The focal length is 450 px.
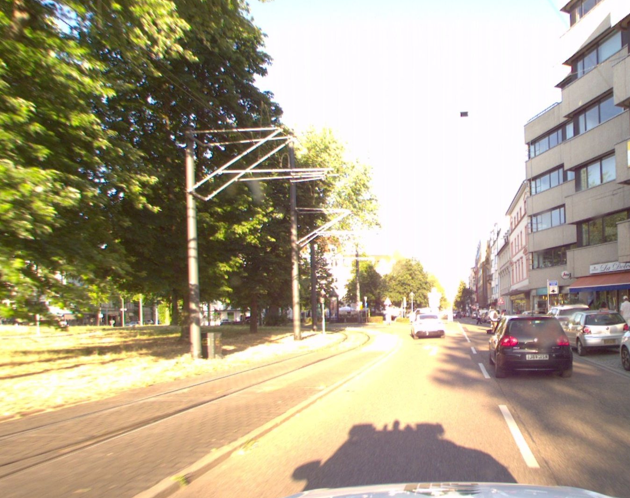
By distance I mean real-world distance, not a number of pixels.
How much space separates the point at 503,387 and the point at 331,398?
3.36 metres

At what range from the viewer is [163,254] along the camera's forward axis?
19003 millimetres

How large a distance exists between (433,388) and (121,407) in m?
5.45

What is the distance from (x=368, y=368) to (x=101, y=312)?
6790mm

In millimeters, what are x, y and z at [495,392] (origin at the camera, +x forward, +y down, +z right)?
(7780, 2633, 3372)

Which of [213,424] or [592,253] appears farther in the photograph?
[592,253]

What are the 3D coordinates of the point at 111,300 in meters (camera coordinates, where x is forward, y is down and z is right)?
(13.24, 1.38, -4.89)

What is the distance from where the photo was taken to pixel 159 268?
69.6 feet

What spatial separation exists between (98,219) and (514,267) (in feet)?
185

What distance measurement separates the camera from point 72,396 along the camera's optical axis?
942 cm

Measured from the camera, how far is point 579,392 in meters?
7.21

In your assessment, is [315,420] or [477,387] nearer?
[315,420]

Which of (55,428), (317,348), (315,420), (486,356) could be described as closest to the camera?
(315,420)

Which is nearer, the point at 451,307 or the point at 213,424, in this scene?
the point at 213,424

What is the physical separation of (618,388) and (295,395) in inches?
245

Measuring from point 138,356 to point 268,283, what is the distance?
12146 mm

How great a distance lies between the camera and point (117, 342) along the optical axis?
2316 centimetres

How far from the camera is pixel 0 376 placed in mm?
11361

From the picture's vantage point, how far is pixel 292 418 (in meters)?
6.98

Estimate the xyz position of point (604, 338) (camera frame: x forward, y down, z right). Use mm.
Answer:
(12374, 2663, 9059)

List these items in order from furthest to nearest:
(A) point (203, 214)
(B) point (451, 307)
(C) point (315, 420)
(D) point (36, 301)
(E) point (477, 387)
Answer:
(B) point (451, 307), (A) point (203, 214), (D) point (36, 301), (E) point (477, 387), (C) point (315, 420)

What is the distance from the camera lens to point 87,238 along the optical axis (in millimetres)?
14500

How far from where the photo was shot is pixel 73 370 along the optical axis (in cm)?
1253
